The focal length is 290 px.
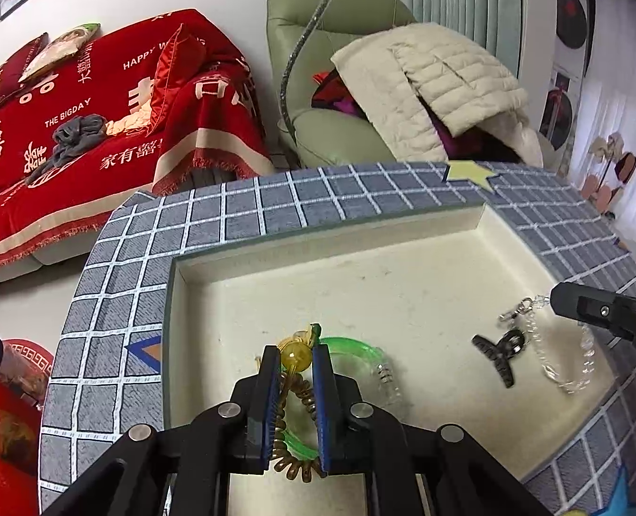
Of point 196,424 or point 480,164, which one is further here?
point 480,164

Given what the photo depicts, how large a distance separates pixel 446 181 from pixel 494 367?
0.839 feet

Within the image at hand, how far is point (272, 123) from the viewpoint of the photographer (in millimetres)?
1436

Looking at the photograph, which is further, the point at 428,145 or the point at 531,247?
the point at 428,145

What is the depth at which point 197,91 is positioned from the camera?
2.066 ft

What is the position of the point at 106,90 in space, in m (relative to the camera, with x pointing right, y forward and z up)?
(-0.960, 0.929, 0.820)

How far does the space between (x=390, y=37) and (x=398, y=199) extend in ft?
2.034

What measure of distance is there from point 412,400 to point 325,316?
8.2 centimetres

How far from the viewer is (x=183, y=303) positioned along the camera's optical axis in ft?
0.625

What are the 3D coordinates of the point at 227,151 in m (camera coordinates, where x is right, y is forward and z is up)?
(-0.244, 0.742, 0.299)

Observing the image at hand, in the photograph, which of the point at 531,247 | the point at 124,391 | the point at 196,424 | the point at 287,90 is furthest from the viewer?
the point at 287,90

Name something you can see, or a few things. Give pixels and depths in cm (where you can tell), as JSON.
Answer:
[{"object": "green armchair", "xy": [332, 50]}, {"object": "brown coiled hair tie", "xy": [294, 433]}, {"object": "green bangle", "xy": [353, 348]}, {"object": "clear crystal bracelet", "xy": [578, 372]}, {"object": "red-covered sofa", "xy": [81, 121], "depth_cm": 82.6}, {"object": "cream tray", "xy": [389, 258], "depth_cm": 23.9}]

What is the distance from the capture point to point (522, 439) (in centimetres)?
12.4

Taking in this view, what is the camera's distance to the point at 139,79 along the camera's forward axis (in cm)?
96.4

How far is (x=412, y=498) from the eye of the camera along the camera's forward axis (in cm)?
4.3

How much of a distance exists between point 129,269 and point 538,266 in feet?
1.216

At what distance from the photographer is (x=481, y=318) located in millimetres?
194

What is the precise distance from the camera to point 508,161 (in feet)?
2.018
